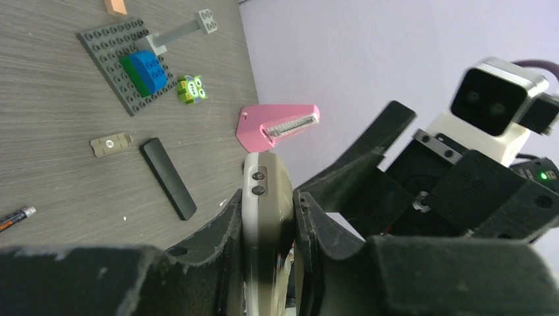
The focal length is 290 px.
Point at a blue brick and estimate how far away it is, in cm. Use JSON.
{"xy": [144, 60], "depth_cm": 42.5}
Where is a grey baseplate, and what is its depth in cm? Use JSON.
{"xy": [107, 41], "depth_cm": 41.6}
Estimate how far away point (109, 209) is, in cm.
38.4
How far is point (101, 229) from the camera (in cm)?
37.0
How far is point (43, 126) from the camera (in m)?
0.330
